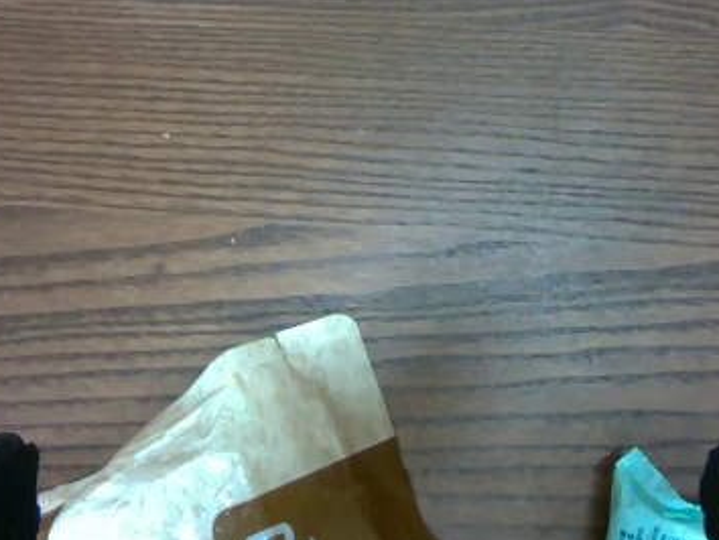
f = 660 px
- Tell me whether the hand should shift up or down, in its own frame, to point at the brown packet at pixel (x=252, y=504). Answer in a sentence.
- In gripper coordinates, pointing straight at the brown packet at pixel (x=252, y=504) requires the gripper to move down.
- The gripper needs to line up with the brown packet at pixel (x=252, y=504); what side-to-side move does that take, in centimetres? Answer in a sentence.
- The sideways correction needed to align the end effector with the brown packet at pixel (x=252, y=504) is 4.0 cm to the left.
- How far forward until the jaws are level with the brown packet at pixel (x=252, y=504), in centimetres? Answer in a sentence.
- The remaining forward travel before the fingers are even with the brown packet at pixel (x=252, y=504) is 6.9 cm.
